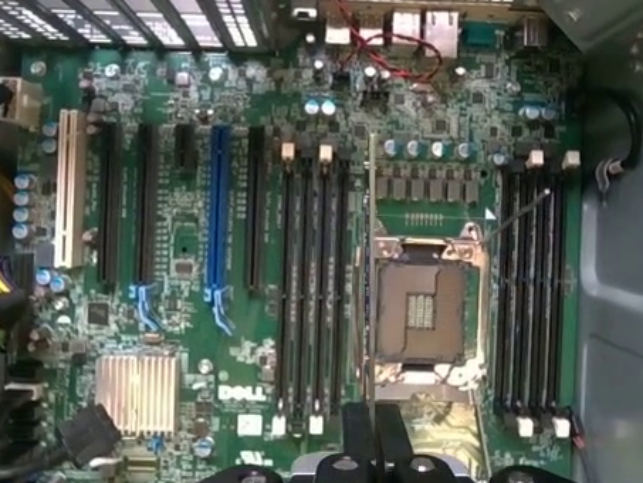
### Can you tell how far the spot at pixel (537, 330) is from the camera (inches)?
Around 13 in

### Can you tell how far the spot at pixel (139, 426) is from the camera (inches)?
Around 12 in

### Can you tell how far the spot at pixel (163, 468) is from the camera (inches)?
Around 13 in

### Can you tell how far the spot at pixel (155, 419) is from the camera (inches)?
Around 12 in

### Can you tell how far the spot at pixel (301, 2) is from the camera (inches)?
Around 11 in

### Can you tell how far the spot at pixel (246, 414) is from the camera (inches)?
Around 13 in

